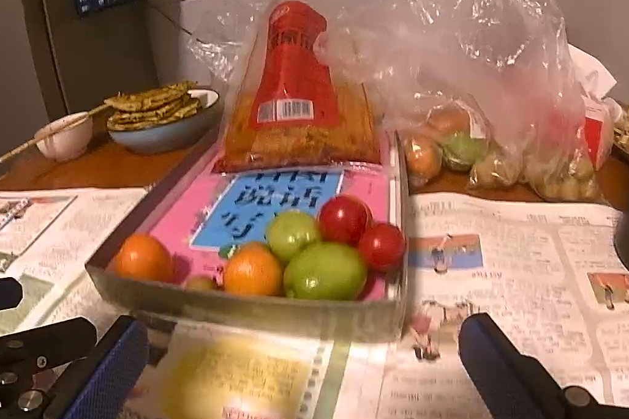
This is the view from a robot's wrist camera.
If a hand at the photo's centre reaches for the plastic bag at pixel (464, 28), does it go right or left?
right

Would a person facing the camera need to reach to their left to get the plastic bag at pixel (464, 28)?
yes

